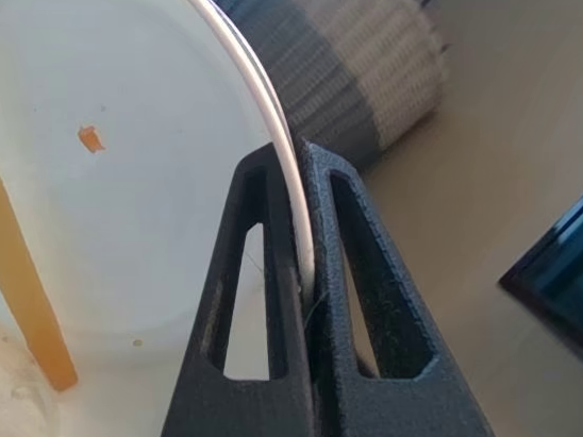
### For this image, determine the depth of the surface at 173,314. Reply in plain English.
The surface at 173,314 sits about 0.175 meters away.

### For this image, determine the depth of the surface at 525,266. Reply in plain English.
The surface at 525,266 sits about 0.727 meters away.

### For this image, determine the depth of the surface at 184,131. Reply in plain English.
The surface at 184,131 sits about 0.150 meters away.

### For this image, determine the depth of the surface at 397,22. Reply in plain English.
The surface at 397,22 sits about 0.957 meters away.

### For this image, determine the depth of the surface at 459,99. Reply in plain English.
The surface at 459,99 sits about 1.057 meters away.

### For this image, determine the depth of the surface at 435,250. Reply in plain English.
The surface at 435,250 sits about 0.945 meters away.

